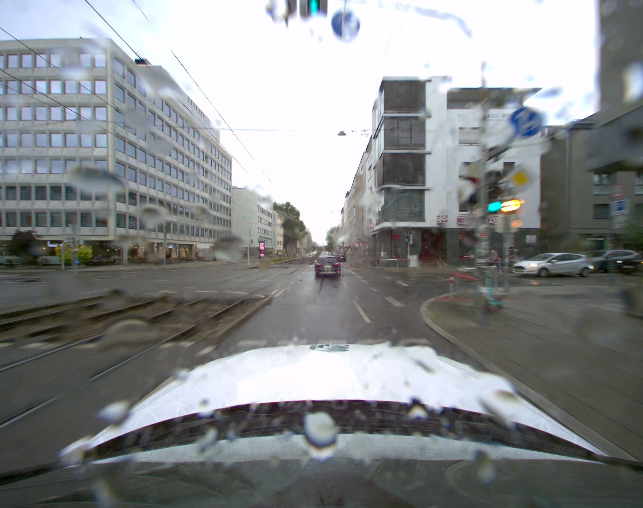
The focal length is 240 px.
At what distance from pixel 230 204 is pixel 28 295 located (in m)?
61.5

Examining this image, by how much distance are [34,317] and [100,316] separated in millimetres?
1462

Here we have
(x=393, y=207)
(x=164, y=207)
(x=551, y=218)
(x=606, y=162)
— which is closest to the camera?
(x=606, y=162)

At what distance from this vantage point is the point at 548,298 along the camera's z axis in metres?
7.31

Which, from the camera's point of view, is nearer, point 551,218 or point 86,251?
point 551,218

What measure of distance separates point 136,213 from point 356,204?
3272 centimetres

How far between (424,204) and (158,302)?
70.0 feet

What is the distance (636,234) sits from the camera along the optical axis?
180 inches

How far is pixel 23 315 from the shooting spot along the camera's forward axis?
671cm

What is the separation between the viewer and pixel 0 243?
1185 inches

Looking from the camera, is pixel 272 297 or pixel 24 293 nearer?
pixel 272 297

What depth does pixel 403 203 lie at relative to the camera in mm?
22242

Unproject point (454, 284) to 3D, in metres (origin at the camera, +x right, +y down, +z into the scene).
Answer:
(4.04, 0.90, 7.28)

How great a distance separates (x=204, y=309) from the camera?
308 inches

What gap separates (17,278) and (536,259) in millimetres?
37064

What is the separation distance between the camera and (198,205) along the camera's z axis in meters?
51.9

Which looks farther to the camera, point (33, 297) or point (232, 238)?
point (232, 238)

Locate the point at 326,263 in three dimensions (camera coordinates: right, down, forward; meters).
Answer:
(0.35, 0.61, 15.64)

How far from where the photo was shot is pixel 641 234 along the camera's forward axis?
4.54 metres

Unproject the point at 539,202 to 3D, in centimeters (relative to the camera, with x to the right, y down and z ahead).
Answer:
(2063, -482, 2246)

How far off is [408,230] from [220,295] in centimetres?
1844

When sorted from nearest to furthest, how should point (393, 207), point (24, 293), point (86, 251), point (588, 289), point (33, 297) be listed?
point (588, 289)
point (33, 297)
point (24, 293)
point (393, 207)
point (86, 251)

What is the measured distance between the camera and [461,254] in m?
22.9
